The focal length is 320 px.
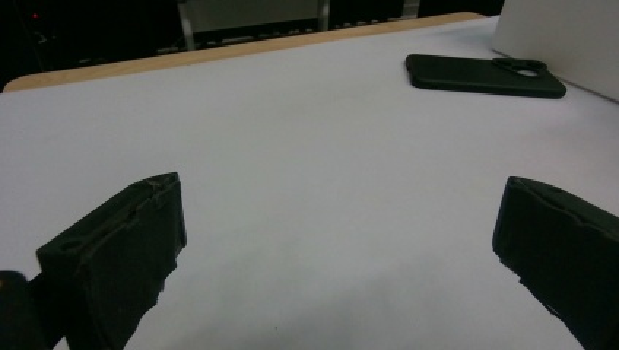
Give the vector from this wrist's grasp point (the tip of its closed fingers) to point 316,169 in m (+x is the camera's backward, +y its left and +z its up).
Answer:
(-0.126, 0.005, 0.012)

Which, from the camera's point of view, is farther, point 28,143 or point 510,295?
point 28,143

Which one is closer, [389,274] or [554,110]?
[389,274]

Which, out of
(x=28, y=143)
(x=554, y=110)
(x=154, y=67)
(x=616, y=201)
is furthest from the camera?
(x=154, y=67)

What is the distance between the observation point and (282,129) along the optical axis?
0.278 meters

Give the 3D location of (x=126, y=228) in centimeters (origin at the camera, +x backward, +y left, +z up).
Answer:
(-6.5, 3.8, -1.1)

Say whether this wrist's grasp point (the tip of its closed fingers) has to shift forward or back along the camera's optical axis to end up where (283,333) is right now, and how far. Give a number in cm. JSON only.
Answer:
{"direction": "forward", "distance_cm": 3.6}

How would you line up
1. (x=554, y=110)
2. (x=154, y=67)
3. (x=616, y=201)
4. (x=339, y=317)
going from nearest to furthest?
(x=339, y=317), (x=616, y=201), (x=554, y=110), (x=154, y=67)

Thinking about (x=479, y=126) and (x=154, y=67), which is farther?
(x=154, y=67)

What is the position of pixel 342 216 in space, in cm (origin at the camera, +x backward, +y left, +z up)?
(-20.6, -2.1, -2.7)

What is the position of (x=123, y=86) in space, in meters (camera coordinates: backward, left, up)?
(-0.329, 0.195, 0.093)

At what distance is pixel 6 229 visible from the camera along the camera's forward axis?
0.188m

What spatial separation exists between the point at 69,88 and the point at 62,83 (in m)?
0.055

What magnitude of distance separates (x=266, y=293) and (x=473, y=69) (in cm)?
34.6

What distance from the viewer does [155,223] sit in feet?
0.243

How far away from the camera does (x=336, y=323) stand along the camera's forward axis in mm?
154

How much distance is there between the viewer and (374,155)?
255mm

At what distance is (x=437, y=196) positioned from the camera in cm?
22.2

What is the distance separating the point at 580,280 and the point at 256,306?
0.434 feet

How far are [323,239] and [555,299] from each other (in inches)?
5.06

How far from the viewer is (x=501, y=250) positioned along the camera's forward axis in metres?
0.089

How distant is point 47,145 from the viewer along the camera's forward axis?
25.1 centimetres

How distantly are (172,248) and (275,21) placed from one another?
1.836 meters

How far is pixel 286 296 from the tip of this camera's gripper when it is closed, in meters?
0.077

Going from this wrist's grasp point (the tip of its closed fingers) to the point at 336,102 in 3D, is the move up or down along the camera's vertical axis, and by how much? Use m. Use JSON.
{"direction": "up", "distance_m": 0.080}

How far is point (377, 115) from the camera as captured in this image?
0.300m

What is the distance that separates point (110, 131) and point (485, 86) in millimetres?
369
